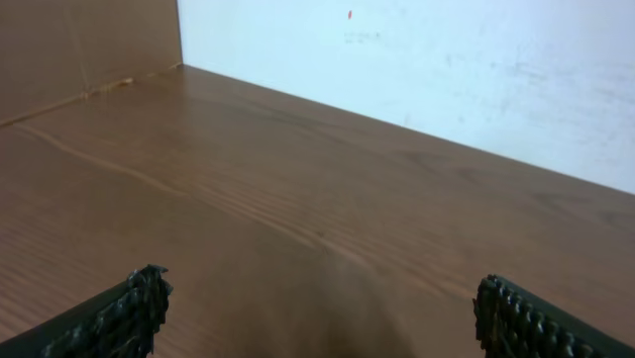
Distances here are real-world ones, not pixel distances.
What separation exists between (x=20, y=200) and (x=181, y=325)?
0.779ft

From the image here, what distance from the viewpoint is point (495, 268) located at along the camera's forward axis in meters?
0.353

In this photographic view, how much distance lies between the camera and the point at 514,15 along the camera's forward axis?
0.468 meters

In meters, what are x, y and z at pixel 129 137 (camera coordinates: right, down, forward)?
(-0.266, -0.059, 0.466)

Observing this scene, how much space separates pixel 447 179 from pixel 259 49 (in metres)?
0.424

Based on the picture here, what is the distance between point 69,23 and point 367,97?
48.3 cm

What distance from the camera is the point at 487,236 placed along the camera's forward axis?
1.295ft

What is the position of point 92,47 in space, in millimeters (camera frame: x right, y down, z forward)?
(-363, -213, 528)

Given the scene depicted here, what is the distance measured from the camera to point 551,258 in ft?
1.241

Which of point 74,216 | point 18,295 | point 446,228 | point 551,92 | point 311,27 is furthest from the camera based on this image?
point 311,27

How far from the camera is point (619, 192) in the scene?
519mm

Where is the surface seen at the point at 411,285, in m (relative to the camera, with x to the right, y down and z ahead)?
(0.093, 0.105, 0.321)

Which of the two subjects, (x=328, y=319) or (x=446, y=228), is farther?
(x=446, y=228)

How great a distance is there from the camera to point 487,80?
0.520 m

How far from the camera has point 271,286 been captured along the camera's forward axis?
0.986 feet

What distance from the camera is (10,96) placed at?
44.9cm

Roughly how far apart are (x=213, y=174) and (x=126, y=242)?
0.133 m

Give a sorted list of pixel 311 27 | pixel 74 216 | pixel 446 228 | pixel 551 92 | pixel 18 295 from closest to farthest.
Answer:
pixel 18 295 → pixel 74 216 → pixel 446 228 → pixel 551 92 → pixel 311 27

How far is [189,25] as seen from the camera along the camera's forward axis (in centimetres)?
66.6

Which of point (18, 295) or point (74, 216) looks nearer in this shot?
point (18, 295)

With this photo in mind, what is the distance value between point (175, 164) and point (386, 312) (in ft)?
1.033

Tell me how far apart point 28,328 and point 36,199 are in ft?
0.520

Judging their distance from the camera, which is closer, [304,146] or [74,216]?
[74,216]
